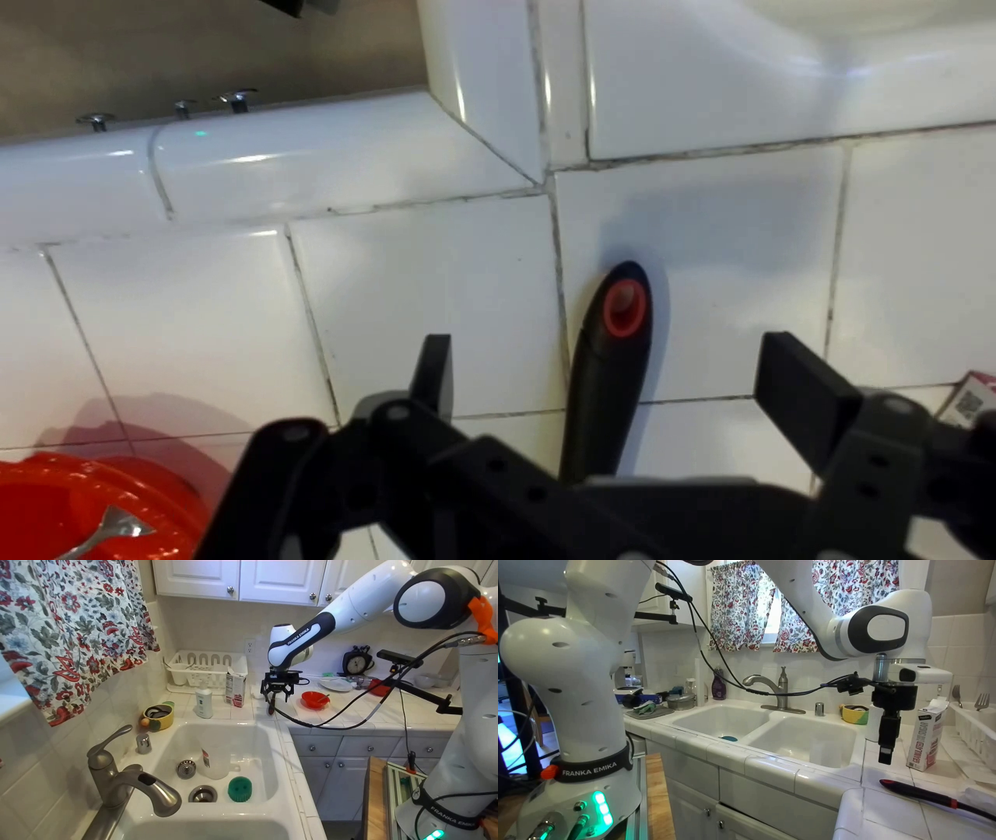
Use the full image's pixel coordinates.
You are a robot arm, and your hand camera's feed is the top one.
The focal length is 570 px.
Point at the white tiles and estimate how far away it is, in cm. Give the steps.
Location: (427, 295)
Opposite edges: (317, 325), (558, 301)
Size in pixels = sqrt((558 - 317)^2 + (325 - 301)^2) = 242 px
Physical size ≈ 10.8 cm
Depth = focal length * physical size / size in pixels = 570 * 10.8 / 242 = 25.4 cm
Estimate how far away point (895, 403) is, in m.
0.115
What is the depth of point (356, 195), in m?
0.229
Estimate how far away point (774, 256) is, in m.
0.232
